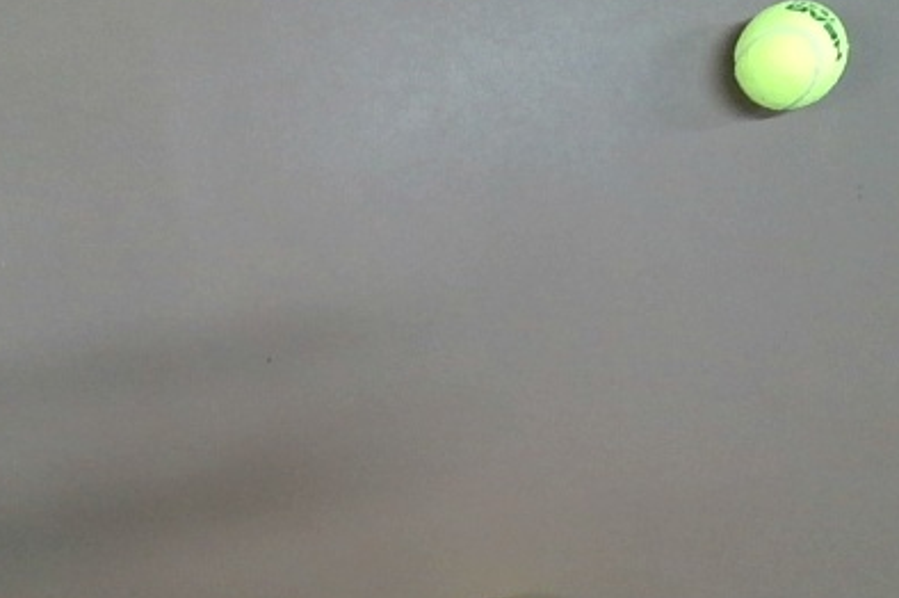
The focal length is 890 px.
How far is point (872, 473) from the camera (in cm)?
66.1
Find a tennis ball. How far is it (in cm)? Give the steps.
Position in the image: (790, 53)
Endpoints: (791, 1), (791, 108)
Apparent size = 108 - 1 = 107 px
Physical size ≈ 6.5 cm
Depth = focal length · physical size / apparent size = 890 · 6.5 / 107 = 54.1 cm
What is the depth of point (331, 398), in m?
0.647
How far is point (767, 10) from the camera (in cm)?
55.8
